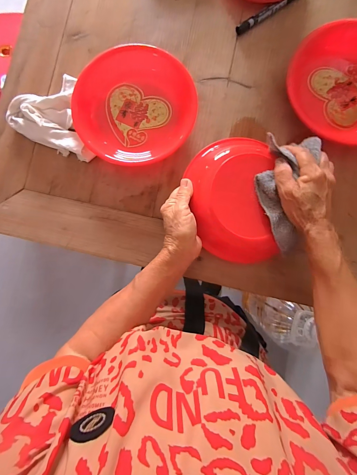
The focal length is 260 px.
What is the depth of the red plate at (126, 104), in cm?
41.4
